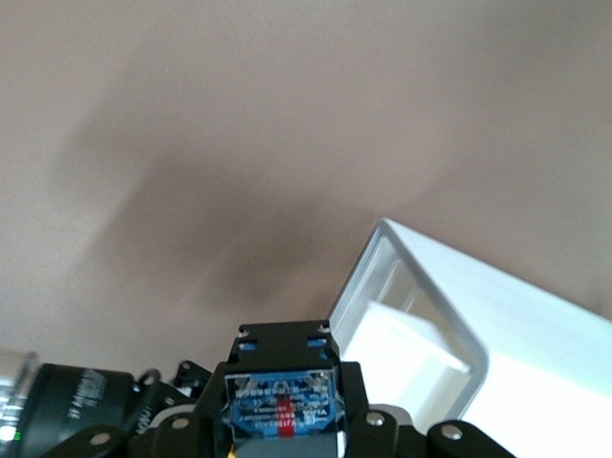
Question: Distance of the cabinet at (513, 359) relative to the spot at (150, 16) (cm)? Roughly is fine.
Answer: 43 centimeters.

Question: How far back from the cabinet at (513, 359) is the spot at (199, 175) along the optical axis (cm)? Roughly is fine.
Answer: 24 centimeters.

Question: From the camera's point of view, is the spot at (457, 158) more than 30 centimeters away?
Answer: Yes.

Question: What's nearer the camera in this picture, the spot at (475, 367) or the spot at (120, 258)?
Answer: The spot at (475, 367).

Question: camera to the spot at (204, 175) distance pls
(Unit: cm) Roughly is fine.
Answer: 47 centimeters.

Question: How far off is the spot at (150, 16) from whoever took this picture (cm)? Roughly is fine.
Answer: 42 centimeters.

